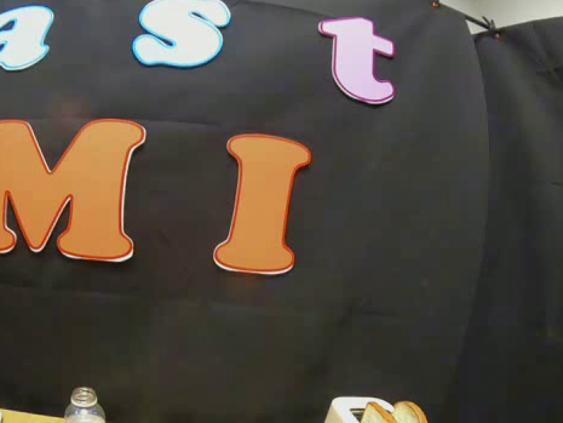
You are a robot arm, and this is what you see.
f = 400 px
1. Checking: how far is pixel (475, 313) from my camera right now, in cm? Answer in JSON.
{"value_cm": 83.6}
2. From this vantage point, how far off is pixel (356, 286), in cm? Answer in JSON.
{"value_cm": 75.6}
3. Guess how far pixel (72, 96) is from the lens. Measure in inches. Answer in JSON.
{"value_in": 25.4}
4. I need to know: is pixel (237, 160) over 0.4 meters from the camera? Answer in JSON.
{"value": true}
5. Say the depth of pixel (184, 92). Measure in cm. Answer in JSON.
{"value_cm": 69.8}
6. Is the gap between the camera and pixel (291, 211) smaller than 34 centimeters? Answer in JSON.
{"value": false}
